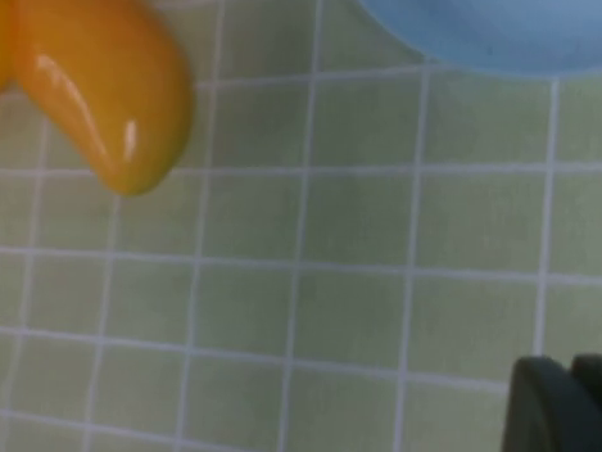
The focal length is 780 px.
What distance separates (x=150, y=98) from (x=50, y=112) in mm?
51

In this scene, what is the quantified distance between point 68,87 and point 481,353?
0.204 meters

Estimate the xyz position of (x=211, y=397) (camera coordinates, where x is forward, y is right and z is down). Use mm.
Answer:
(344, -40, 77)

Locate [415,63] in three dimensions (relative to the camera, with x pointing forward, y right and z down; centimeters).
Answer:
(32.8, 4.7, -6.7)

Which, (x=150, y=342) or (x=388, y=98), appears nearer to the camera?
(x=388, y=98)

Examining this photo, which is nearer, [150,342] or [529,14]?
[529,14]

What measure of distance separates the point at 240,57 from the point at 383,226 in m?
0.108

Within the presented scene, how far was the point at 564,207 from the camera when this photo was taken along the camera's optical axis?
295 millimetres

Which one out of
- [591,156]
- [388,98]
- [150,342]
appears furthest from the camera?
[150,342]

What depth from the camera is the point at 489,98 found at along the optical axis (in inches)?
12.32

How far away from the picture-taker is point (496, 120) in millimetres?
311

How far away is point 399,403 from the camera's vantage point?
1.009 ft

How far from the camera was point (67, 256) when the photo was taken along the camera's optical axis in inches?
15.30

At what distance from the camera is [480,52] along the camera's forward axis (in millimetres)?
305

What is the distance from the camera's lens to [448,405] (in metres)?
0.300

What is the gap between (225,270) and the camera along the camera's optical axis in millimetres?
350

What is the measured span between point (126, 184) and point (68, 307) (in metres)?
0.084
